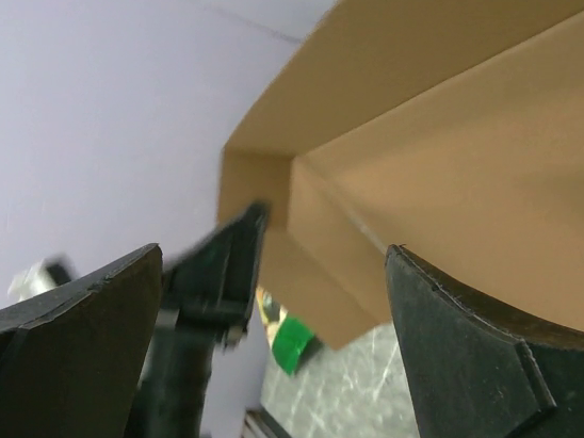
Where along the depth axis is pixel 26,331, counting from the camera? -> 2.9 in, roughly.
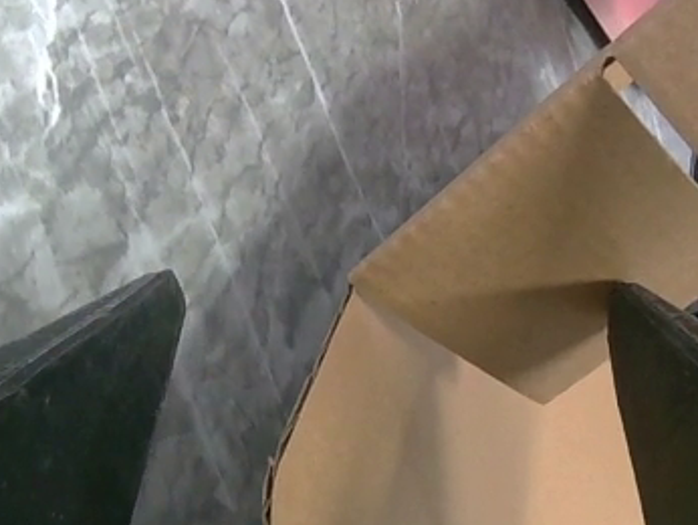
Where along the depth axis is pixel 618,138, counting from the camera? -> 4.9 in, roughly.
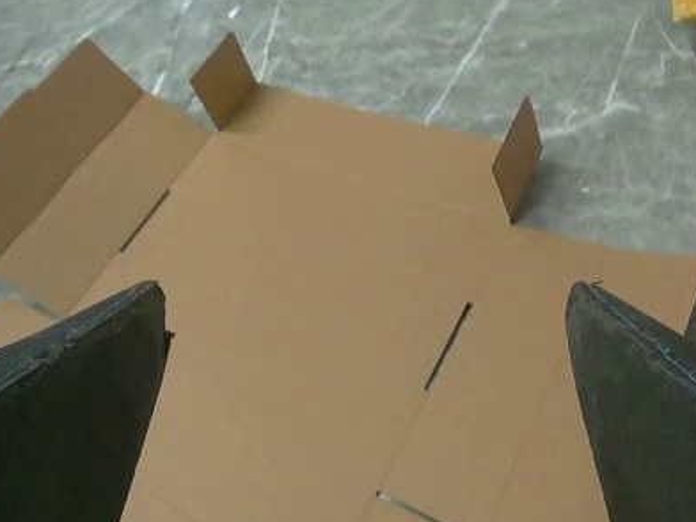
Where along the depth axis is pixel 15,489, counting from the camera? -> 3.7 in, roughly.
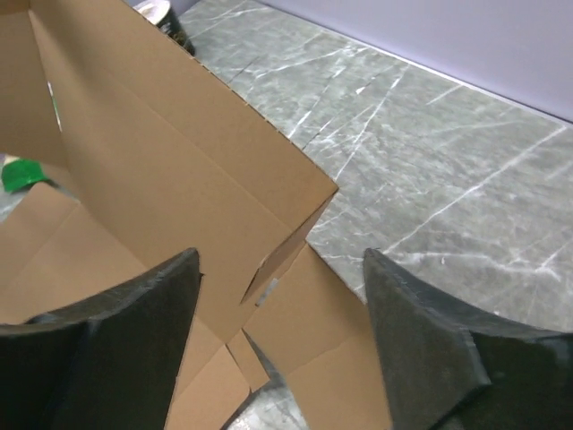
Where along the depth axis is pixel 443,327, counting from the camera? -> 2.8 in, roughly.
